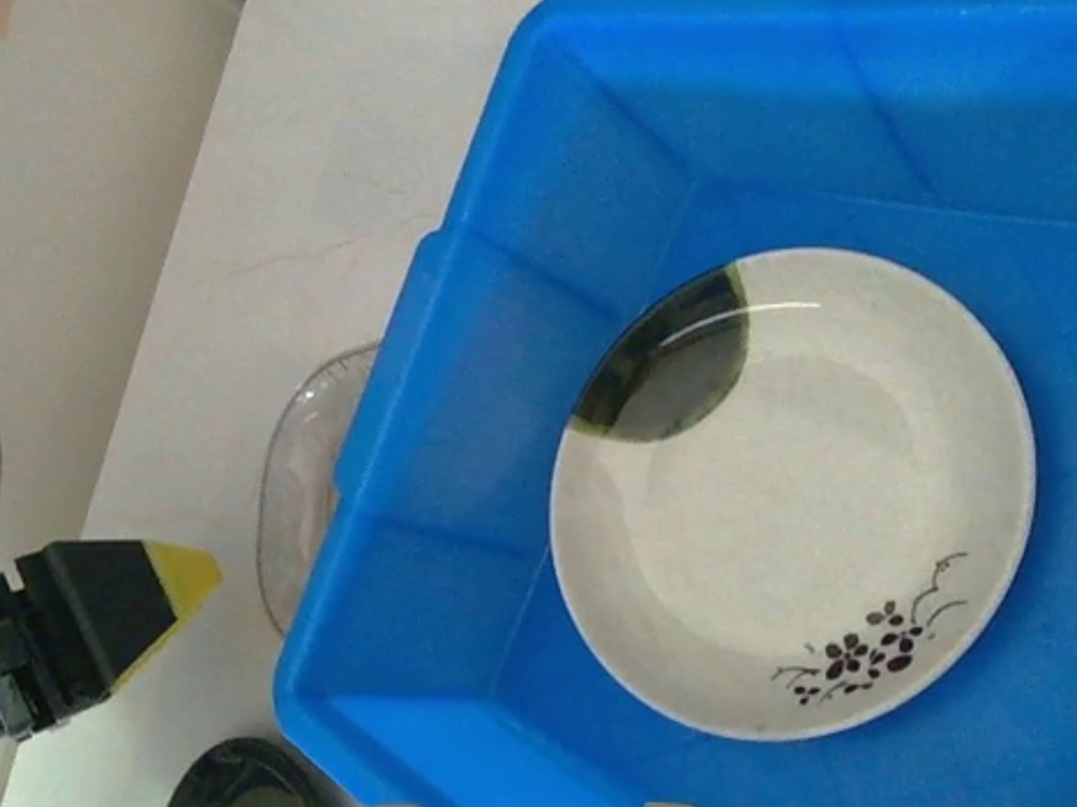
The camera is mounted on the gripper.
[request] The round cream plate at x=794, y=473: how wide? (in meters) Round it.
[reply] 0.15 m wide.
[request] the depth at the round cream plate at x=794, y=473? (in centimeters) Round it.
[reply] I'd estimate 28 cm.
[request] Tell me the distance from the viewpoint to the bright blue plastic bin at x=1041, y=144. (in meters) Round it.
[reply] Around 0.22 m.
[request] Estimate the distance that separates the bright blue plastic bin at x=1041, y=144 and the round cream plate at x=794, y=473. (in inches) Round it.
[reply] My estimate is 4 in.
